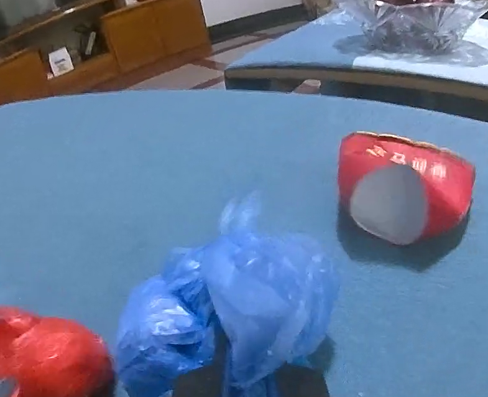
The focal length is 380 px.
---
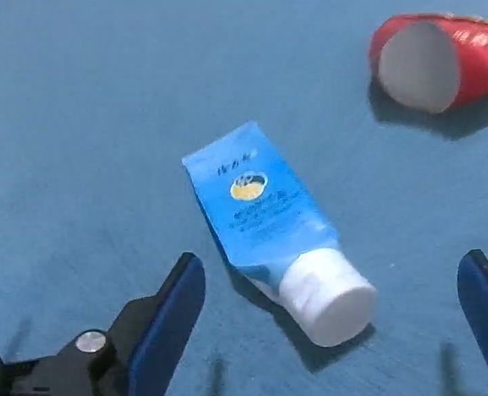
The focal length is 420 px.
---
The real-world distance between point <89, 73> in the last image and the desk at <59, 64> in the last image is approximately 2.6 inches.
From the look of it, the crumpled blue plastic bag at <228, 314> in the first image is 4.6 inches from the camera.
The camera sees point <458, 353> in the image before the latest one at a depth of 5.8 inches.
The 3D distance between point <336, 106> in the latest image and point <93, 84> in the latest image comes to 8.3 inches.
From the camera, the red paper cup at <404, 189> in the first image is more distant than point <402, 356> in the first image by 1.4 inches.
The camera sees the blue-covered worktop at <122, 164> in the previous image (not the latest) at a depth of 14.6 inches.
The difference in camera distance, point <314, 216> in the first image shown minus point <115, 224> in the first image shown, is -1.5 inches.
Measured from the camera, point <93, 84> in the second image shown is 13.0 inches away.
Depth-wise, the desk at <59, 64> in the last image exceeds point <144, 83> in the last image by 2.9 inches.
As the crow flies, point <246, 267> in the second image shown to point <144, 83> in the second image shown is 8.1 inches.
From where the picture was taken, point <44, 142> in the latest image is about 11.4 inches away.
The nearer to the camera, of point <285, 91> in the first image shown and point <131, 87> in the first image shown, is point <285, 91> in the first image shown.
